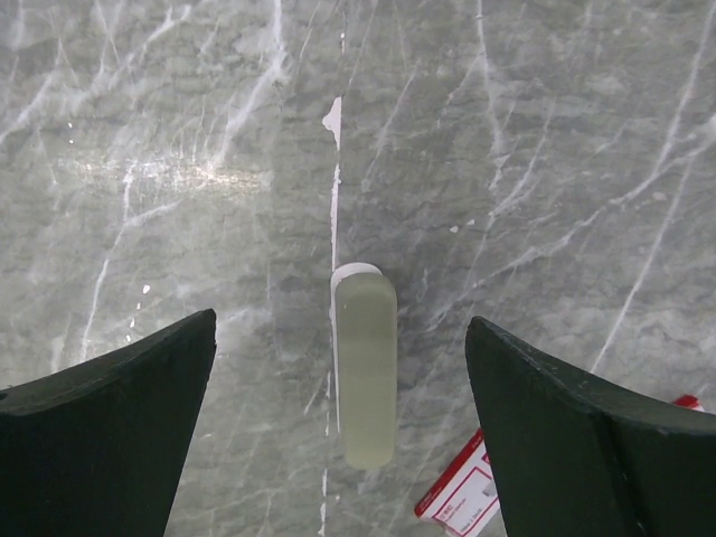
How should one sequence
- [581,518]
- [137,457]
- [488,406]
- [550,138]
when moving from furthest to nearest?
[550,138] → [488,406] → [137,457] → [581,518]

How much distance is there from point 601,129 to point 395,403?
0.198m

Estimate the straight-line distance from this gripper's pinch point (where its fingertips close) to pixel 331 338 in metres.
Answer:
0.105

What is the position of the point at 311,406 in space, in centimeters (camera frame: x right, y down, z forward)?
(-2.6, 7.9, 25.7)

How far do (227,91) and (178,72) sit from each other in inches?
1.01

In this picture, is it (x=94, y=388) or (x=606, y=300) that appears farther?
(x=606, y=300)

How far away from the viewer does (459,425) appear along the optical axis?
27.1cm

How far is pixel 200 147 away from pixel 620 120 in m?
0.240

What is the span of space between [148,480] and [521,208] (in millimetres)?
228

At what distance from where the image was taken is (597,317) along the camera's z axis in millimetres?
272

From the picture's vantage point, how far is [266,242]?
24.0 centimetres

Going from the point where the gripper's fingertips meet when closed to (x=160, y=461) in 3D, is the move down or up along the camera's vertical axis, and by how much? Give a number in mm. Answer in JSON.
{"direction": "down", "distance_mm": 30}

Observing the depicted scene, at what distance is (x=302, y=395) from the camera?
255mm

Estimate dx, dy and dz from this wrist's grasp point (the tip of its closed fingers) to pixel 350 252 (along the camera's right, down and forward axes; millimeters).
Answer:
(3, -28, 97)

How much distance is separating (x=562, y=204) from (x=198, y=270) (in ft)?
0.697

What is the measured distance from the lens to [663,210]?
0.268 meters

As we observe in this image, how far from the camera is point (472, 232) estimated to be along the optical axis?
254mm

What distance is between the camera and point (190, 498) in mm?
256

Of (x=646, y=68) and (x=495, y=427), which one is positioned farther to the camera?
(x=646, y=68)

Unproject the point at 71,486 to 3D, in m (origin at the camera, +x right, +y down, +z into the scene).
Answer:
(-0.050, 0.037, 0.076)

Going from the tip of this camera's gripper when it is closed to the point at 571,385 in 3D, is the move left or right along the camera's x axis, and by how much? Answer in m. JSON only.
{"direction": "right", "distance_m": 0.048}

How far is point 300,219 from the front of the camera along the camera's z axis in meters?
0.240

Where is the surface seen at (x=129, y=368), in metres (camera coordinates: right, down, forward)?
(-0.050, 0.021, 0.095)

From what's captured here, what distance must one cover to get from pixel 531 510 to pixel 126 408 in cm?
8.9

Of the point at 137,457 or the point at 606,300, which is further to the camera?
the point at 606,300

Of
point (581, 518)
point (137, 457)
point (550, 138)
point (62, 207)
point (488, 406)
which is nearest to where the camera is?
point (581, 518)

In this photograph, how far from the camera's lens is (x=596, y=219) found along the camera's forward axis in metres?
0.263
